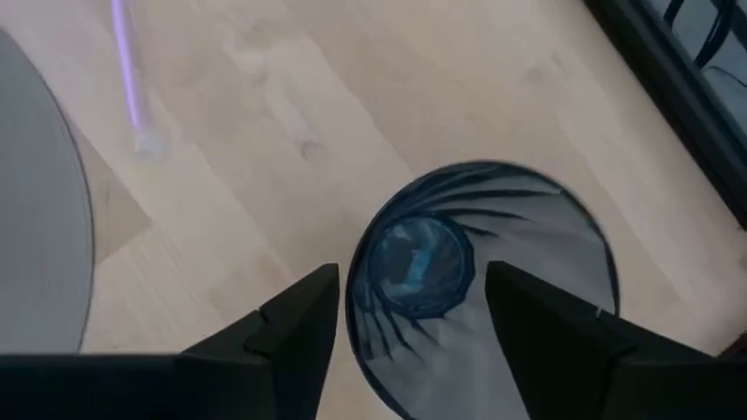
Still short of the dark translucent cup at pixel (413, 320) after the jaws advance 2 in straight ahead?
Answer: yes
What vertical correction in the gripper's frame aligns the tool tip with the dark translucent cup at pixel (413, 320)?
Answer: 3.4 in down
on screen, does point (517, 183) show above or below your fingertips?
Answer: above
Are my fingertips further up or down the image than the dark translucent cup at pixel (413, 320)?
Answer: up
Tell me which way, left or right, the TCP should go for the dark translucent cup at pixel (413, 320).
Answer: right
